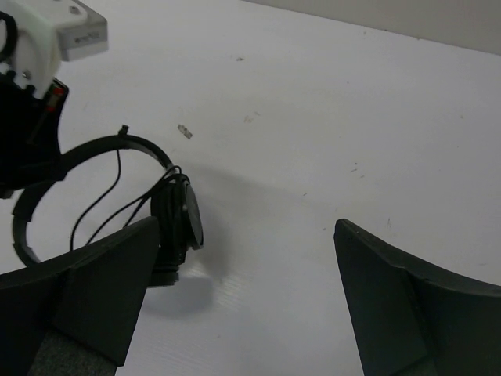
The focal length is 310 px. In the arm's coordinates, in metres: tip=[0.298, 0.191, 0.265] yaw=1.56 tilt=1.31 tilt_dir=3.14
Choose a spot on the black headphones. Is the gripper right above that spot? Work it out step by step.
Black headphones: pixel (173, 203)
Going straight down, the gripper lands at: (262, 288)
Offset right in the image: about -0.075 m
Offset up in the image: about 0.056 m
Image right, in the arm's axes = (cos(yaw), sin(yaw)) = (cos(1.56), sin(1.56)) = (0.011, 1.000)
Image up, in the arm's axes = (-sin(yaw), cos(yaw)) = (-1.000, 0.011)
Move = offset right * image right + offset up * image up = -0.075 * (0.011, 1.000) + 0.056 * (-1.000, 0.011) = (-0.057, -0.074) m
Target = tip + move = (0.298, 0.191) + (-0.057, -0.074) = (0.241, 0.117) m
Length of the move = sqrt((-0.057)^2 + (-0.074)^2) = 0.093 m
Lined up (within 0.02 m)? 0.093 >= 0.02, so no
